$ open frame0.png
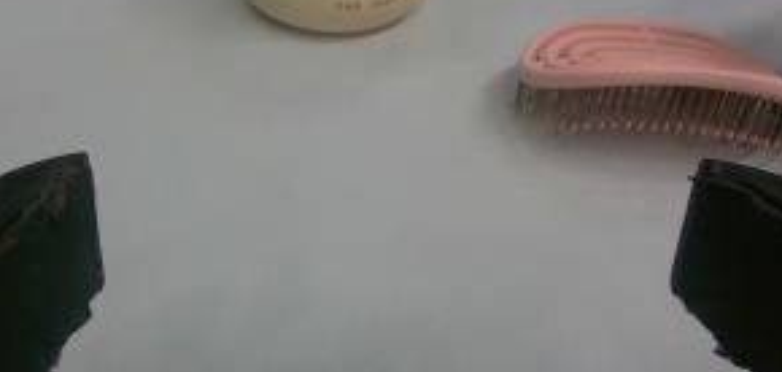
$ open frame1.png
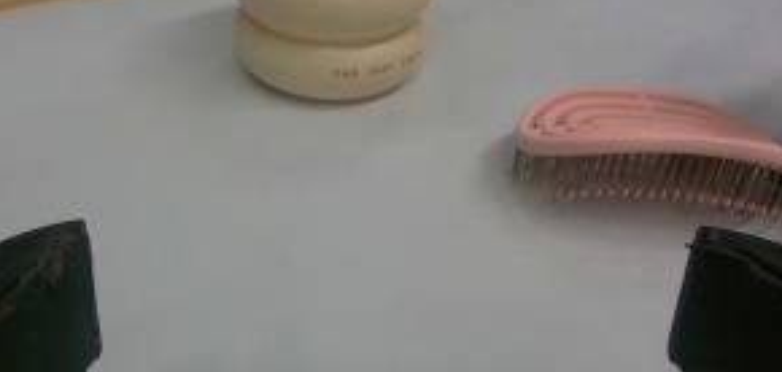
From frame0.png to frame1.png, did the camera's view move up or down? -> up
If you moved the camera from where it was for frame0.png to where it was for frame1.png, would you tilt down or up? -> up
